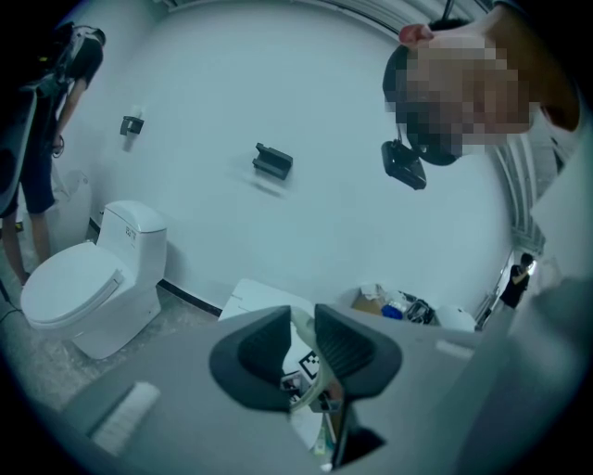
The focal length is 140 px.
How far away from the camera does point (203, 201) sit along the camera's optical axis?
67.1 cm

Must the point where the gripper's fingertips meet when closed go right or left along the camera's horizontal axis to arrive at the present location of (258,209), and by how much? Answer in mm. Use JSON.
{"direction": "left", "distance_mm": 214}

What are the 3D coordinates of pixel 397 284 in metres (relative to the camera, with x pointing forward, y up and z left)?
(0.846, -0.335, -0.705)

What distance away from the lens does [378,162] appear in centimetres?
63.9

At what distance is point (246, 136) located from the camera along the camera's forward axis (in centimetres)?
59.2

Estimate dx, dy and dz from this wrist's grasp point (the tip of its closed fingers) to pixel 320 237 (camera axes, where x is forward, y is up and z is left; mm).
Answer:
(634, 55, -106)

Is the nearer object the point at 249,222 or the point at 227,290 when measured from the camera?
the point at 249,222

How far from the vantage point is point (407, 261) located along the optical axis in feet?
2.62

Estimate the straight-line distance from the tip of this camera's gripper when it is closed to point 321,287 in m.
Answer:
0.78

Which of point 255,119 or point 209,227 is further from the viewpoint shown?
point 209,227

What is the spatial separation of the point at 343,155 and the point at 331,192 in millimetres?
203

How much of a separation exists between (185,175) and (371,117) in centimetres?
107.5

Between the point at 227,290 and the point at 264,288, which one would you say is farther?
the point at 227,290

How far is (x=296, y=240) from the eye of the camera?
0.75m

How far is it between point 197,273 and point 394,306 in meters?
1.20

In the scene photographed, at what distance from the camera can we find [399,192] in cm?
68.1

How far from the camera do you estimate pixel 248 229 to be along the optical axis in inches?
28.43

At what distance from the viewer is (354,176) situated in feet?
2.17

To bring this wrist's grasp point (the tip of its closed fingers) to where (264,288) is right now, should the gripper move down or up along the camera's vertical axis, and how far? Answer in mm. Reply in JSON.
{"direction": "down", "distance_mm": 206}

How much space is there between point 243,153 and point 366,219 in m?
0.74

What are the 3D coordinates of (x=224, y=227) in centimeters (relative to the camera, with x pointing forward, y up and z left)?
(71.4, 5.3, 40.8)

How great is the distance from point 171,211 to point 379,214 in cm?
122.7

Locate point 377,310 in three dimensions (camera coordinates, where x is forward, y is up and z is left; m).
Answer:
(0.658, -0.401, -0.432)

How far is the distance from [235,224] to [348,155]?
693mm

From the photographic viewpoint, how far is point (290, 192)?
67.9 cm
